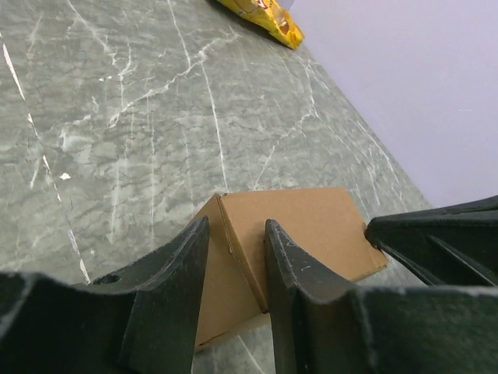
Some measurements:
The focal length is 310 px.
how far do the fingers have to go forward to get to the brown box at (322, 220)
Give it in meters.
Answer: 0.022 m more.
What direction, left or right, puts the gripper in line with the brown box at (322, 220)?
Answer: Right.
